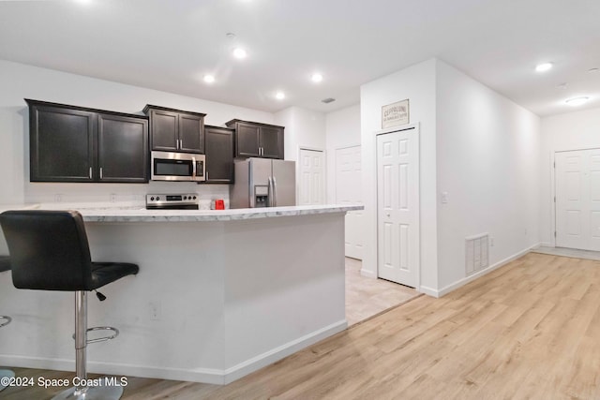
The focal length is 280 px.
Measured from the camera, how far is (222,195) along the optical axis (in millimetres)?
4879

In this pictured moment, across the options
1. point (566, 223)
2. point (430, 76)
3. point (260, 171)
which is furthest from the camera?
point (566, 223)

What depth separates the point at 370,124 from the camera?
401cm

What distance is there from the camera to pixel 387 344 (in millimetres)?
2277

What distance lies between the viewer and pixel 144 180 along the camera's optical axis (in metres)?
3.86

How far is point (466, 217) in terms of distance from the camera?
12.3 feet

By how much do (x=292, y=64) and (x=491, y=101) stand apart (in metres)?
3.19

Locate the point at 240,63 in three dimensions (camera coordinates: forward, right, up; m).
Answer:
(3.40, -0.73, 1.67)

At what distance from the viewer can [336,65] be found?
3.49 metres

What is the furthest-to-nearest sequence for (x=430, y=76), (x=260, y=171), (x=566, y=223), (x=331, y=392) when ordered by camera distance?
(x=566, y=223) → (x=260, y=171) → (x=430, y=76) → (x=331, y=392)

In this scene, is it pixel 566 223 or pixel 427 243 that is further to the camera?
pixel 566 223

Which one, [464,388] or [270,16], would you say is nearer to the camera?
[464,388]

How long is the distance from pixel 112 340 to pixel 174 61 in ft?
9.76

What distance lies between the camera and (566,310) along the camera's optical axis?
289 cm

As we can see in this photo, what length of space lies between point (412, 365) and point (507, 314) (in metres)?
1.53

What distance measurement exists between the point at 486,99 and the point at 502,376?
3823 millimetres

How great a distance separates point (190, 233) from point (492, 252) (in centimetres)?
449

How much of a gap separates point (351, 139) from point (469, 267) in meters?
2.84

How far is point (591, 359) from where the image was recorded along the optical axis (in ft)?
6.75

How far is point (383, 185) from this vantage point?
3867mm

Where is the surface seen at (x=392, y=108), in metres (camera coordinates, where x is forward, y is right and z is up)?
(3.72, 1.23, 1.23)

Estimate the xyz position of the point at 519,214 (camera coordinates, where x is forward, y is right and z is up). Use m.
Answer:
(5.11, 4.03, -0.27)
